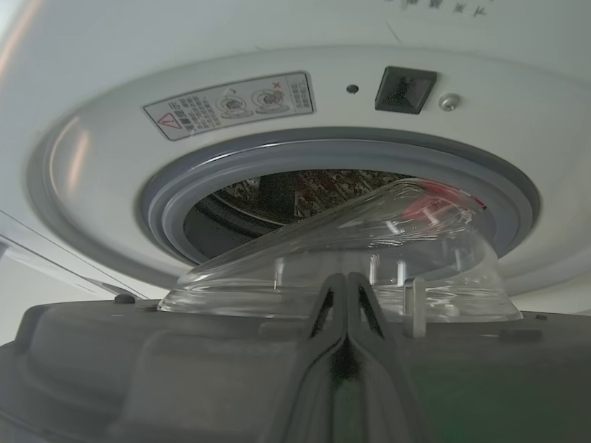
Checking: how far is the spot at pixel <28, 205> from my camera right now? 9.3 inches.
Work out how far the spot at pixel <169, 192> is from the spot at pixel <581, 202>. 11.0 inches.
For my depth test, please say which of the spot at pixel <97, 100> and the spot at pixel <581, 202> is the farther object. The spot at pixel <581, 202>.
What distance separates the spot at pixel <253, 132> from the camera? 7.3 inches.
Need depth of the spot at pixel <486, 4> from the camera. 3.5 inches.
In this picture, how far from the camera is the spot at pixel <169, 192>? 9.6 inches.
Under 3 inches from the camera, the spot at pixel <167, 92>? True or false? False.
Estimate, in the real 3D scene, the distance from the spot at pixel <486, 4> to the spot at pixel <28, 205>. 10.5 inches.
